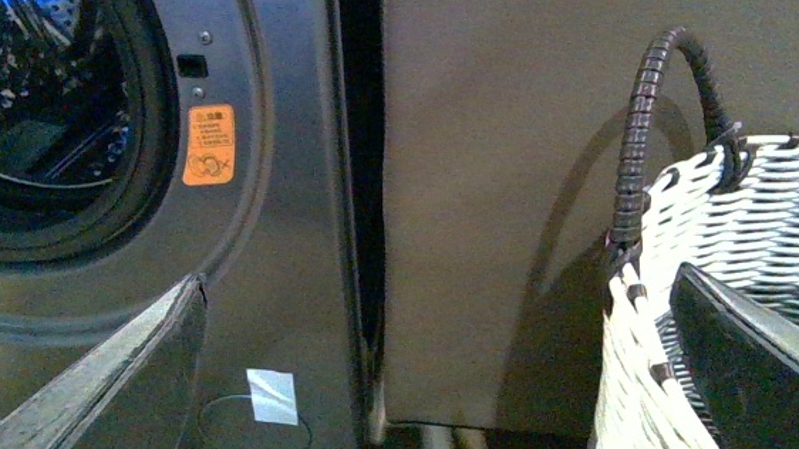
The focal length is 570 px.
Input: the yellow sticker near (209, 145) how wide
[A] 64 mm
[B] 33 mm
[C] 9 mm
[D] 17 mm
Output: [B]
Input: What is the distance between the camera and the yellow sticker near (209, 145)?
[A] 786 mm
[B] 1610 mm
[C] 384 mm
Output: [C]
